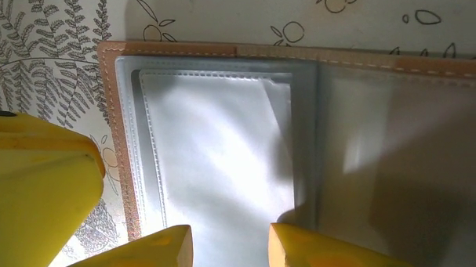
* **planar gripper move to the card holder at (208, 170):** left by 7 mm, then up by 13 mm
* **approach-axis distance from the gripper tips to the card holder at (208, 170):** 18 mm
